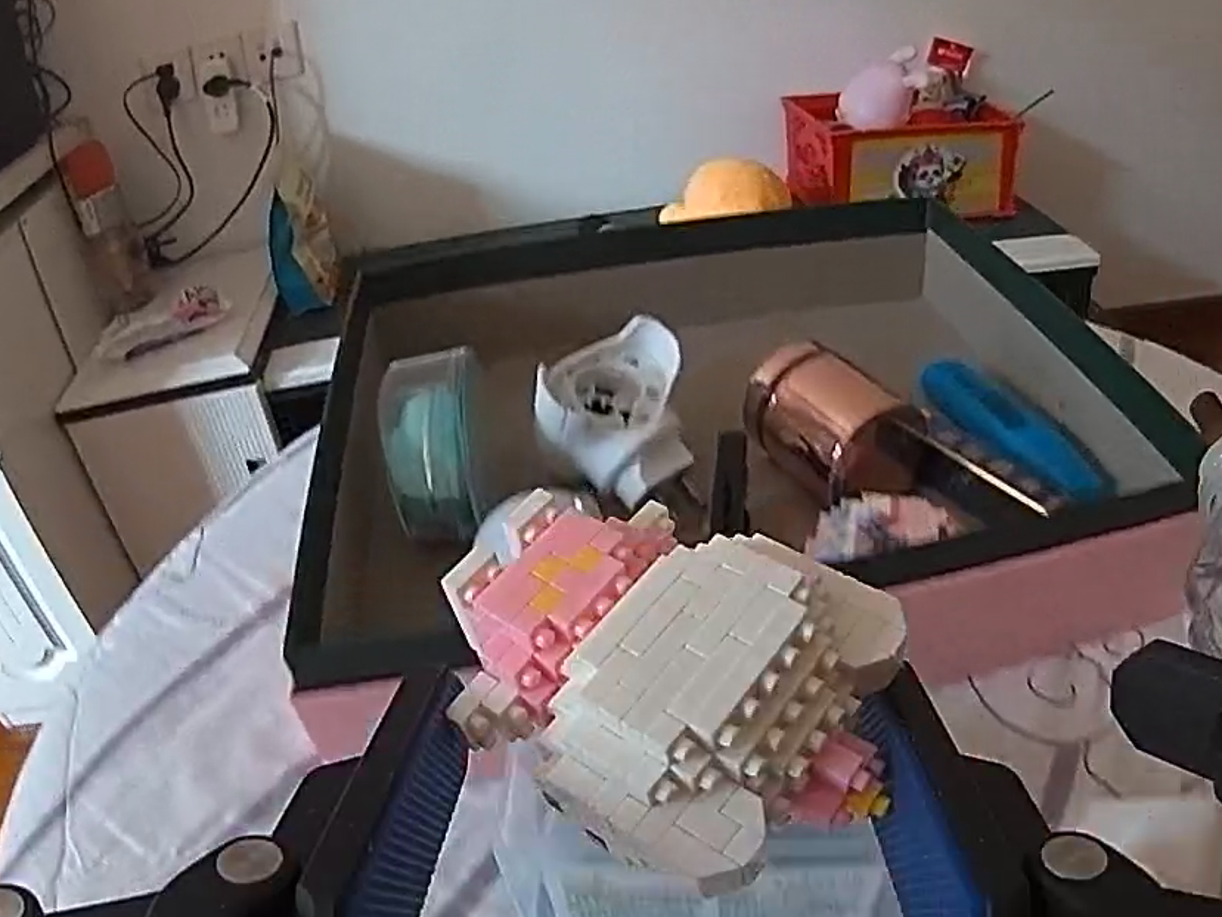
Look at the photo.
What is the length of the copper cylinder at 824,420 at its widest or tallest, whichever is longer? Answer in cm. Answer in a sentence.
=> The real-world length of the copper cylinder at 824,420 comes to approximately 6.9 centimetres.
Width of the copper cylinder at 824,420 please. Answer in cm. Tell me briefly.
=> In reality, the copper cylinder at 824,420 is 4.3 centimetres wide.
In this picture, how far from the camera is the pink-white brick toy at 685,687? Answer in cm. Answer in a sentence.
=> In camera coordinates, the pink-white brick toy at 685,687 has a depth of 9.5 centimetres.
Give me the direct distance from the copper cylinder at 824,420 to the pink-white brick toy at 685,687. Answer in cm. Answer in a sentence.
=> The copper cylinder at 824,420 and the pink-white brick toy at 685,687 sit about 22.1 centimetres from each other.
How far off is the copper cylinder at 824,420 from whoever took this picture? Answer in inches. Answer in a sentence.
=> The copper cylinder at 824,420 lies at roughly 12.1 inches from the camera.
